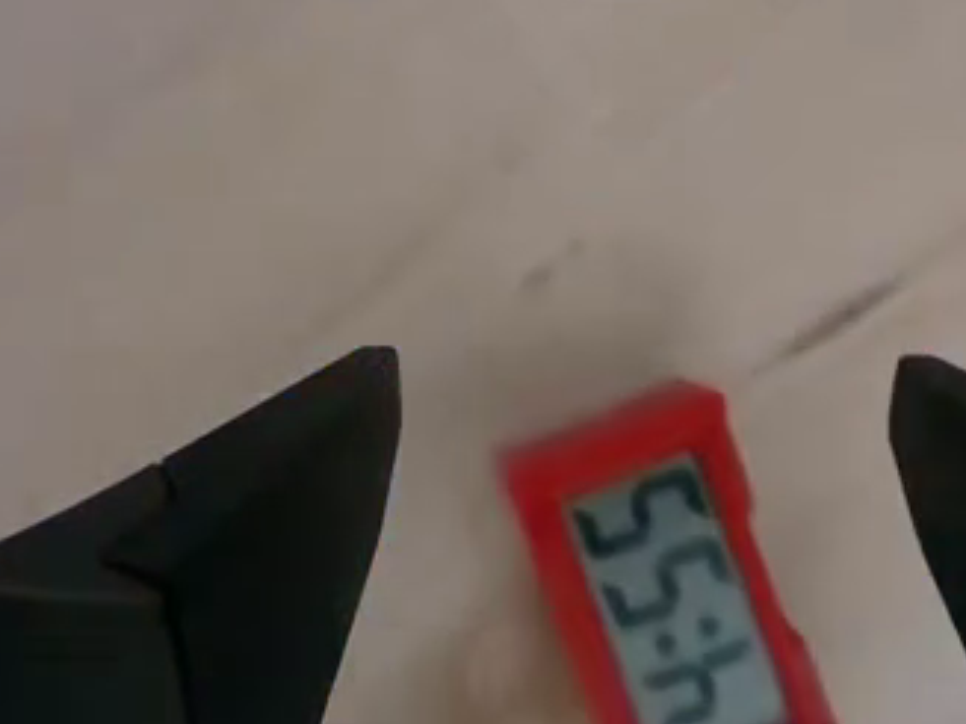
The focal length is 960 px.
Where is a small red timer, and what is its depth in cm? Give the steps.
Position in the image: (677, 598)
Opposite edges: (559, 635), (762, 562)
Span in the image = sqrt((762 - 559)**2 + (635 - 562)**2) = 216 px
Physical span ~ 3.2 cm
Depth = focal length * physical span / span in the image = 960 * 3.2 / 216 = 14.2 cm
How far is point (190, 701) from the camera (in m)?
0.061
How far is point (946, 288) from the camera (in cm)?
16.5
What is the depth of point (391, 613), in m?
0.145
